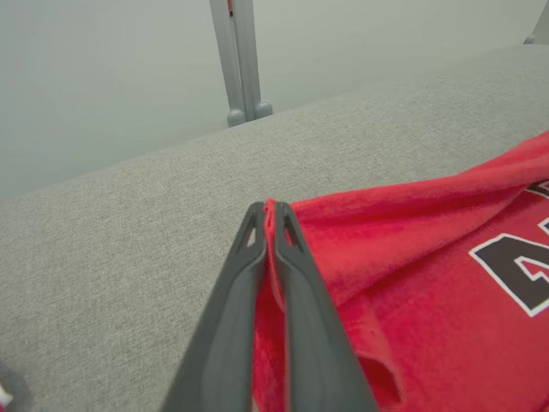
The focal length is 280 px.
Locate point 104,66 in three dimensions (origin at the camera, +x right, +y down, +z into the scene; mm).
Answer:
(-286, -235, 444)

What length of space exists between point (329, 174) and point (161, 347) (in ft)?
0.554

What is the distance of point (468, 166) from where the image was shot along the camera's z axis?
9.00 inches

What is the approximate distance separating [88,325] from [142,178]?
0.459 feet

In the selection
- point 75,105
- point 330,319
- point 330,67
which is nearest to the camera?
point 330,319

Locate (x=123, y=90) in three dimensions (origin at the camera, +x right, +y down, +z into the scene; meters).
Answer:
(-0.271, -0.207, 0.480)

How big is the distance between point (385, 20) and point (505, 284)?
2.174ft

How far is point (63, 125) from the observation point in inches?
18.54

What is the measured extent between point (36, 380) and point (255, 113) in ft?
1.927

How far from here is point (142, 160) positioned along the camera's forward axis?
0.959 ft

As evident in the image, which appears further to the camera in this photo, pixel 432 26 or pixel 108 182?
pixel 432 26

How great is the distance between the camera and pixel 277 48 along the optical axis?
55.8 cm

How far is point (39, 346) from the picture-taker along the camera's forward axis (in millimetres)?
148

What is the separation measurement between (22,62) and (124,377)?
50.5cm

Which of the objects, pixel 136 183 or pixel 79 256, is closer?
pixel 79 256

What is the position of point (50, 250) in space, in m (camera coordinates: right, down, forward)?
(-0.166, 0.033, 0.196)

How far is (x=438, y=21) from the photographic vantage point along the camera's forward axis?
68.4cm

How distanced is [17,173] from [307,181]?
566mm

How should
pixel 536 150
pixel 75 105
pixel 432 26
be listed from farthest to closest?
pixel 432 26
pixel 75 105
pixel 536 150

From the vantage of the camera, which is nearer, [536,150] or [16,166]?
[536,150]

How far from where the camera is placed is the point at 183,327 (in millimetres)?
152

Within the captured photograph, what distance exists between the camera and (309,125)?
0.301 meters

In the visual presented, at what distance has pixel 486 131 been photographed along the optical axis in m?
0.262
